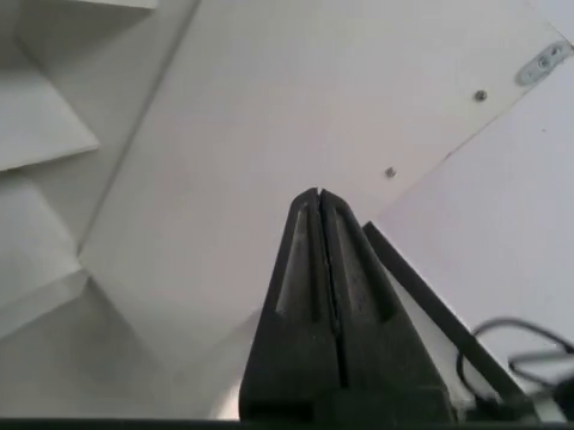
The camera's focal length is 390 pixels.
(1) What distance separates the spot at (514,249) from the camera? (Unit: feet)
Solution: 4.1 feet
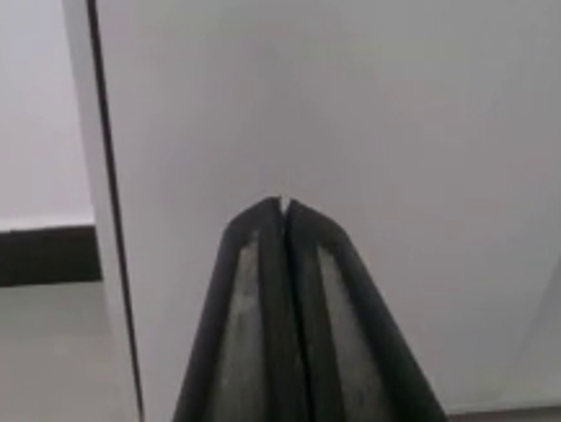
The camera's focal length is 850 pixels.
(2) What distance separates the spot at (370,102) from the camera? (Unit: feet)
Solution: 1.1 feet
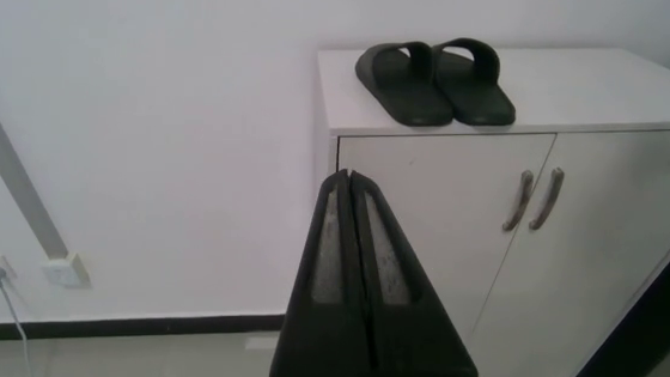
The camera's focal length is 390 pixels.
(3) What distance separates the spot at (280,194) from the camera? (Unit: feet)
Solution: 2.4 feet
